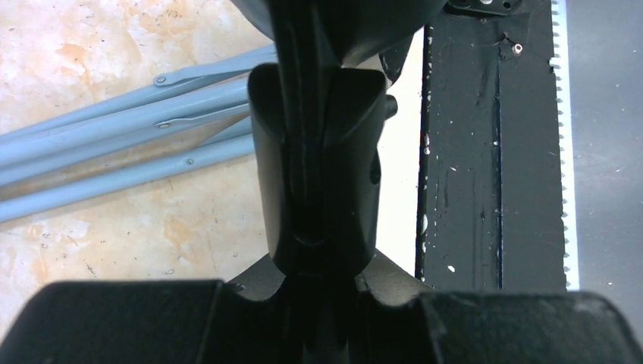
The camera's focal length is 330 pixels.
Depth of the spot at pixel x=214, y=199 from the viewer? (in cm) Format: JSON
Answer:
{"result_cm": 24.1}
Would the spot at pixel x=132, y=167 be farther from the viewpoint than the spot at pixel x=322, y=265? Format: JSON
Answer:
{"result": true}
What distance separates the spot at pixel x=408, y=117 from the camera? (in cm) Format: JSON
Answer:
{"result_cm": 26.8}
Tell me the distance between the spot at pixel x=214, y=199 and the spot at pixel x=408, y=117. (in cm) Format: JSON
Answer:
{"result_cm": 16.5}
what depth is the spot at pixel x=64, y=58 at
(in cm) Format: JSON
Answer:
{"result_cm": 24.6}
